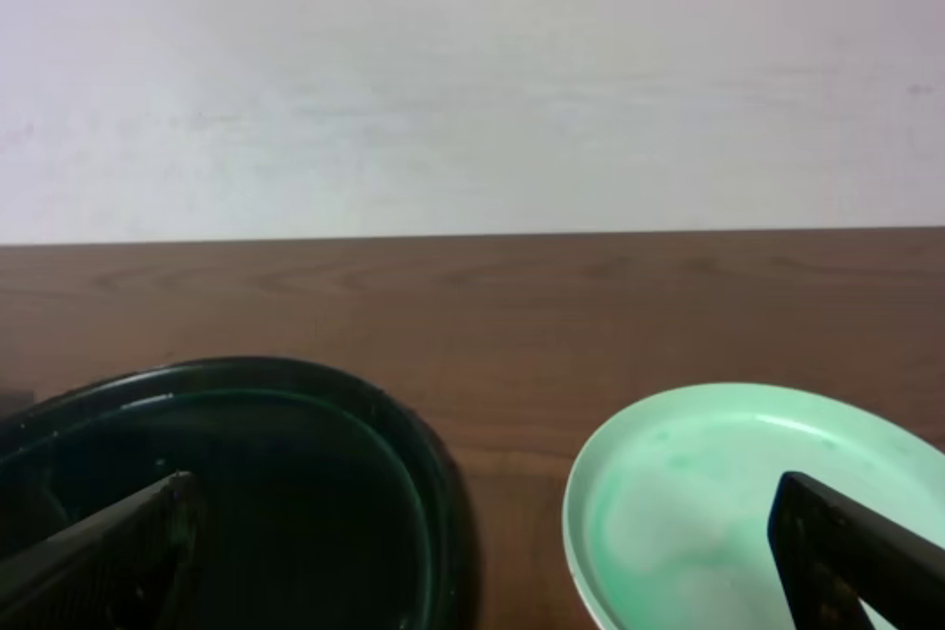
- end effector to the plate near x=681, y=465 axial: 16.9 centimetres.
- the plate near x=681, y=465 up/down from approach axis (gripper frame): 12.6 centimetres down.
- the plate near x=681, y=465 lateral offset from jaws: 10.6 centimetres right.
